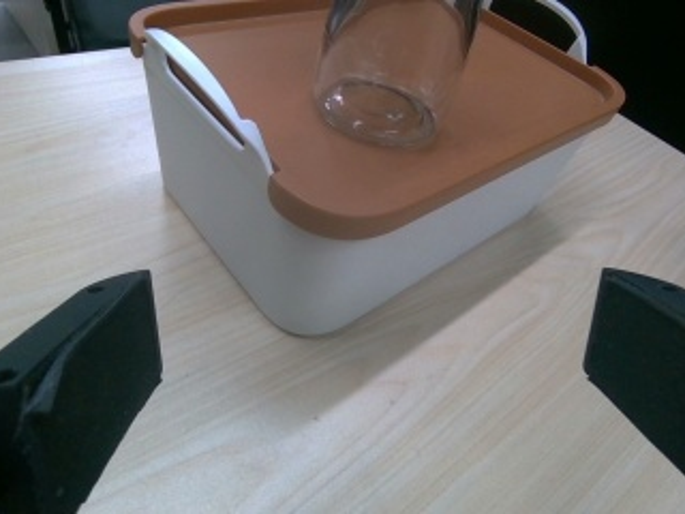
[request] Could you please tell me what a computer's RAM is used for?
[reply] RAM temporarily holds the data and programs a computer is actively using.
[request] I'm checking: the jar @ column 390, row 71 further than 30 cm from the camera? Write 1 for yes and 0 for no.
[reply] 0
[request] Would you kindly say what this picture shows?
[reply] The picture shows a clear glass vessel on the brown lid of a white bin, with dark gripper fingers in the foreground.
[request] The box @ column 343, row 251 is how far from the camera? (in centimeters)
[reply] approximately 18.8 cm
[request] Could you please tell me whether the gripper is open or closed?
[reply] The gripper is open, with its two fingers held wide apart.
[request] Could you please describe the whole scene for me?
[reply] A white bin with a brown lid and white handles sits on a light wood-grain surface, and a clear glass vessel rests on the lid. Two dark gripper fingers reach in from the left and right edges. The background at the top is mostly dark.
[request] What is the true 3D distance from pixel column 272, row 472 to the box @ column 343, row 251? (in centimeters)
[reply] approximately 9.8 cm
